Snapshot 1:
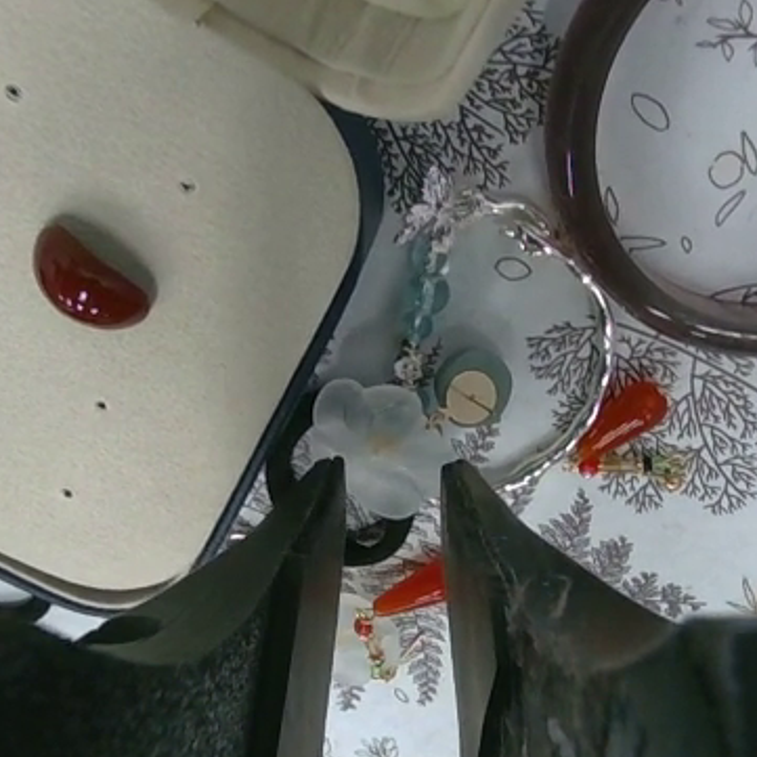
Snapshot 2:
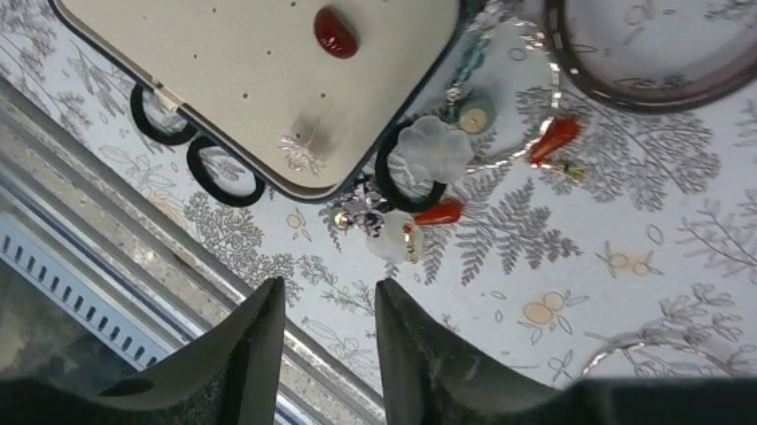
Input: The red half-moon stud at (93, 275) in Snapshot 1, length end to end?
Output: Around 1.7 centimeters, longest side.
